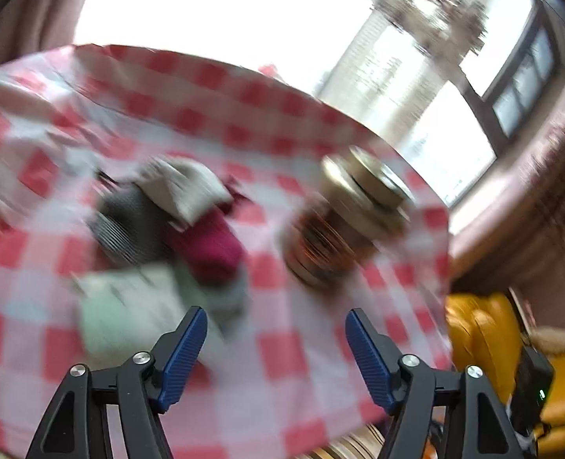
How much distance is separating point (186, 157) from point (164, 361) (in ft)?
1.195

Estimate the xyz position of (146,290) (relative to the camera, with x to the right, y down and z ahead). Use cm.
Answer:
(-10.3, 4.5, 15.8)

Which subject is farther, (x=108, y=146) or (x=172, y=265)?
(x=108, y=146)

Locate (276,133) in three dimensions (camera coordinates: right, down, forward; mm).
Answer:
(-11, -204, 482)

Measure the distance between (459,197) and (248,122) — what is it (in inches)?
53.02

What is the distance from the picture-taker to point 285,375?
0.671ft

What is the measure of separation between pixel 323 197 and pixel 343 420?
246 mm

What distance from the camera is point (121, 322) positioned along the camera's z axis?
135 mm

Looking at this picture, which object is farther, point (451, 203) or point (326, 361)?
point (451, 203)

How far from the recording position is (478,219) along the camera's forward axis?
856 mm

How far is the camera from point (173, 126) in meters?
0.388

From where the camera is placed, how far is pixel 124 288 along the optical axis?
148 millimetres

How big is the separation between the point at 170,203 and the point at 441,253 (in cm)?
46.8

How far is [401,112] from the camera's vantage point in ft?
1.828

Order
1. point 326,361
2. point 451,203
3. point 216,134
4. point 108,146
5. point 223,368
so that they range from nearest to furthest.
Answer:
point 223,368 < point 326,361 < point 108,146 < point 216,134 < point 451,203

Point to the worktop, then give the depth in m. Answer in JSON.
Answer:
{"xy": [319, 349], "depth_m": 0.243}

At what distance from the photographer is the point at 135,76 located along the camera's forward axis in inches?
12.36

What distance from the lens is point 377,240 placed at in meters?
0.252

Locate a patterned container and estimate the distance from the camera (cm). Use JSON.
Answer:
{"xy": [342, 227], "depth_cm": 24.9}
